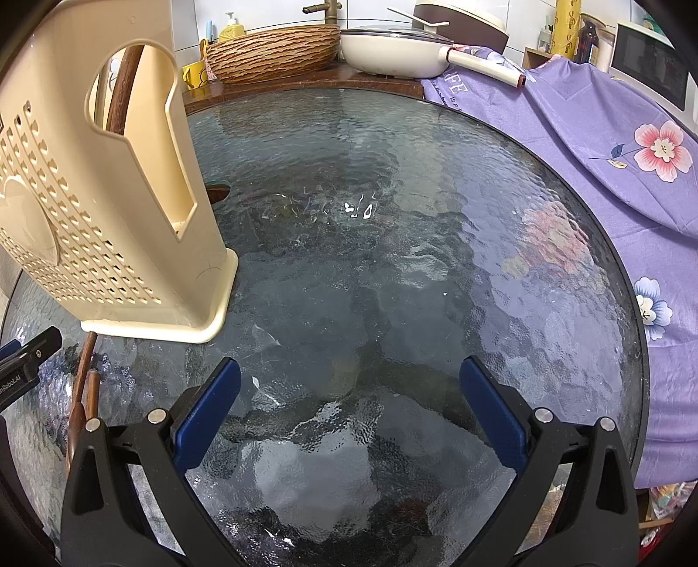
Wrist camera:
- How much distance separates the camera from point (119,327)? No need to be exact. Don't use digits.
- twelve centimetres
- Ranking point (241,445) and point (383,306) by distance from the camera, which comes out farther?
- point (383,306)
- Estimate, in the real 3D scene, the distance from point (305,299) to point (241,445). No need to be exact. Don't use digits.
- eight centimetres
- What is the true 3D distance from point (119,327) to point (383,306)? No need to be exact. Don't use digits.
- sixteen centimetres
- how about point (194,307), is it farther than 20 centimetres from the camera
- no
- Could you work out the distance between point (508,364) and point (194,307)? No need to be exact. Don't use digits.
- sixteen centimetres
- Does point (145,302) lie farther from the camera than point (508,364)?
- no
